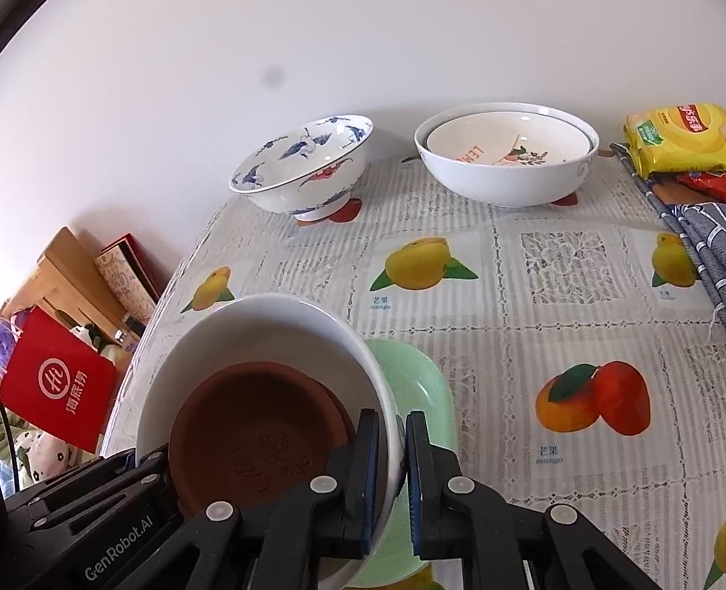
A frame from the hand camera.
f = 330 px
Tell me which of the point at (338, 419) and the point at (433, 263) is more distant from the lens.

The farther one is the point at (433, 263).

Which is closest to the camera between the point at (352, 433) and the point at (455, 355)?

The point at (352, 433), I think.

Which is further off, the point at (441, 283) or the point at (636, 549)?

Looks like the point at (441, 283).

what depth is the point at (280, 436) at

About 0.122 metres.

